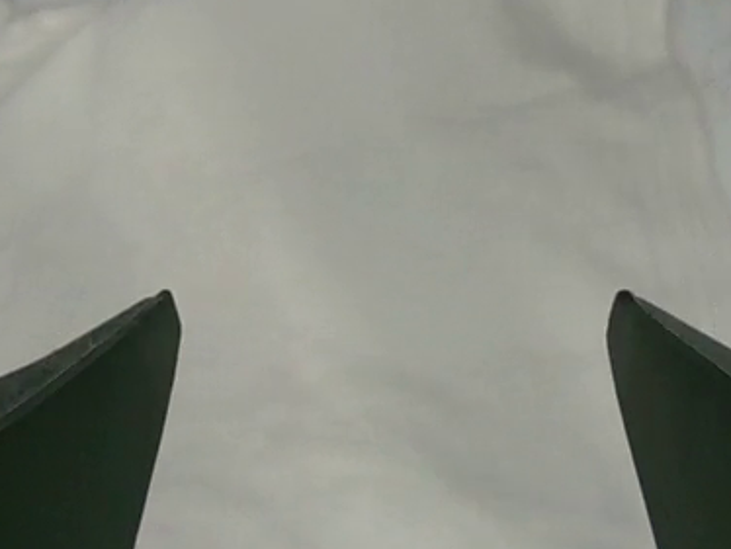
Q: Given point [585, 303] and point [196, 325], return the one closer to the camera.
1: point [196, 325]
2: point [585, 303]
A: 2
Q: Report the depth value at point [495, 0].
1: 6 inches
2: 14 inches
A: 2
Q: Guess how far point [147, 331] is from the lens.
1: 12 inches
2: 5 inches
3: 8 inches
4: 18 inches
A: 2
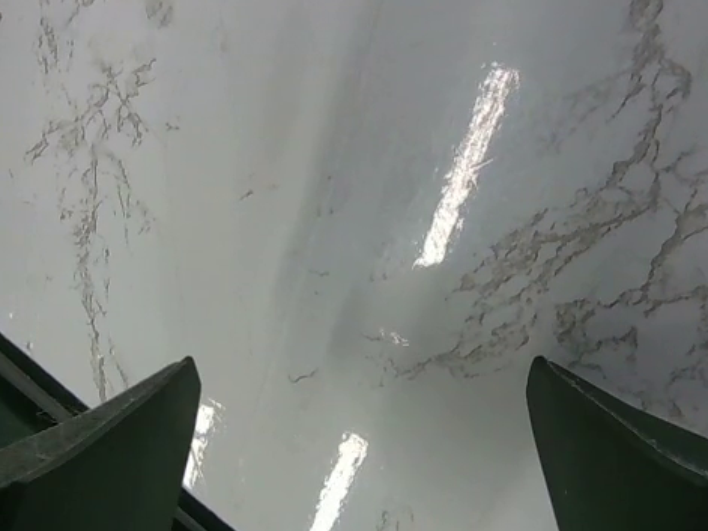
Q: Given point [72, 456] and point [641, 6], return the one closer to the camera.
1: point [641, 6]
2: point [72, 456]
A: 2
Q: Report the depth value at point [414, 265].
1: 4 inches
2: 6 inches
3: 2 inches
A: 2
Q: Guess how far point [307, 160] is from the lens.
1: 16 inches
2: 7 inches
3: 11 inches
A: 2
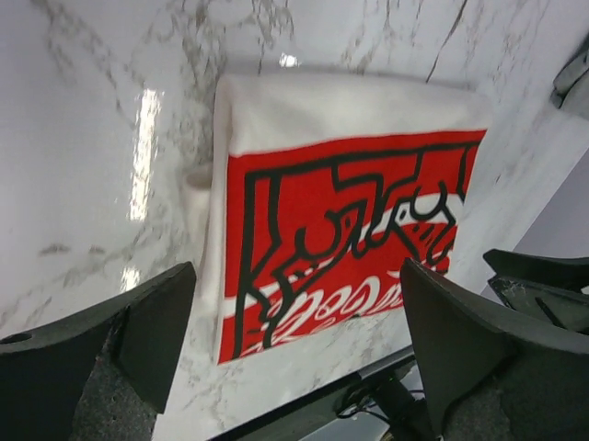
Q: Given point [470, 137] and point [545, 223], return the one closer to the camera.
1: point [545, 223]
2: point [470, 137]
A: 2
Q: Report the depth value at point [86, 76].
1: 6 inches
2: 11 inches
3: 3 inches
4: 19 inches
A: 1
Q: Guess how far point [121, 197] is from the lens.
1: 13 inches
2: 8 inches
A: 2
